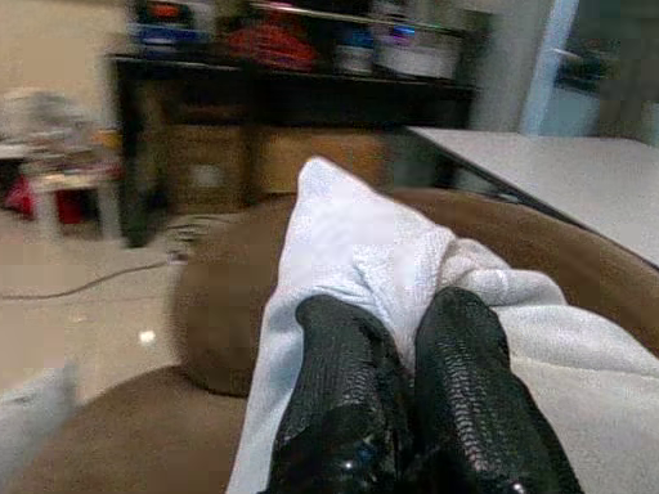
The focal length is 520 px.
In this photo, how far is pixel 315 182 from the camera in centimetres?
16.0

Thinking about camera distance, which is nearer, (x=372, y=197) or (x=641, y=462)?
(x=641, y=462)

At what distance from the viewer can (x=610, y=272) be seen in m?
0.549

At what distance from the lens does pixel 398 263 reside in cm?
10.0

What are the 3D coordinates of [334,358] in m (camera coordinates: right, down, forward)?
(0.001, 0.015, 0.072)

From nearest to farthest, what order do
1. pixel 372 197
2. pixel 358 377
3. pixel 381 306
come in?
pixel 358 377 < pixel 381 306 < pixel 372 197

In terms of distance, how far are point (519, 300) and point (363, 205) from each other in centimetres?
4.6

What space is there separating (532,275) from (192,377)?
2.449ft

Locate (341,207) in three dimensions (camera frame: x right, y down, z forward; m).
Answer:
(0.003, -0.010, 0.138)

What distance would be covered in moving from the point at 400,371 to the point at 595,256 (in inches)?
22.69

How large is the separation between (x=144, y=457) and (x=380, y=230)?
0.646 metres

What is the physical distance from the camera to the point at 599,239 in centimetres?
61.1

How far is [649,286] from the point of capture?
52.4 cm

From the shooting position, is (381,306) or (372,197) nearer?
(381,306)

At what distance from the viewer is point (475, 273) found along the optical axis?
0.120 metres

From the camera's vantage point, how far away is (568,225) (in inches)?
25.36

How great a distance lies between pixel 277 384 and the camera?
0.099 m

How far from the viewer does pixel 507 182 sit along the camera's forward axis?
0.832m

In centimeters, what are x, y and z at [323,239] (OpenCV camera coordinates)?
(-0.1, -0.2, 12.1)

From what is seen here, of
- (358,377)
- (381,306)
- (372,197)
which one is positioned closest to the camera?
(358,377)

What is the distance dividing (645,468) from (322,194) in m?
0.100
